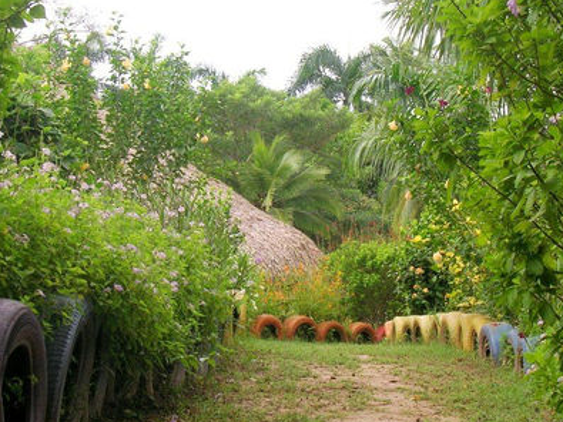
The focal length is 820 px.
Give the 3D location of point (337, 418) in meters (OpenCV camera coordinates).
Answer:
(0.40, 1.51, 5.96)

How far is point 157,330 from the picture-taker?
4784mm

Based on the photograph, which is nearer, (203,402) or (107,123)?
(203,402)

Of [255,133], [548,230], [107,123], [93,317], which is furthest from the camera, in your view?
[255,133]

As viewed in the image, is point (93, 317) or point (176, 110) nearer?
point (93, 317)

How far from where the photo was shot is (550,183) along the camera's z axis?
2.04 metres

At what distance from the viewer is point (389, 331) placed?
13.0 metres

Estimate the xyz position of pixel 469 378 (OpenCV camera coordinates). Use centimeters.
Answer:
(181, 161, 779)

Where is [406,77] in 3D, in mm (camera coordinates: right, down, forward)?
(1248, -1327, 8110)

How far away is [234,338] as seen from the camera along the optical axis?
9.67m

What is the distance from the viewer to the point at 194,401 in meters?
6.07

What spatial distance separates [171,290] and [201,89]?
5.45 metres

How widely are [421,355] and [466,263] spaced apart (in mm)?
1271

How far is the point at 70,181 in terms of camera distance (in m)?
6.98

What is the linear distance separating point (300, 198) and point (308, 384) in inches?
892

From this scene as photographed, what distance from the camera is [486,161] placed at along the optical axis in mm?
2245

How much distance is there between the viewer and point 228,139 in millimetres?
31124

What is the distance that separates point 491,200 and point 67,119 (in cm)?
741

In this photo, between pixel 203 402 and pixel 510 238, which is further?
pixel 203 402

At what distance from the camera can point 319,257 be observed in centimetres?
1952

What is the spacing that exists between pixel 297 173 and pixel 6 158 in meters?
25.3

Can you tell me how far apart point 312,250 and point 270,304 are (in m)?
5.90

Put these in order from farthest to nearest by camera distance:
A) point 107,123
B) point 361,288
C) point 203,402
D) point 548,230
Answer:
point 361,288, point 107,123, point 203,402, point 548,230
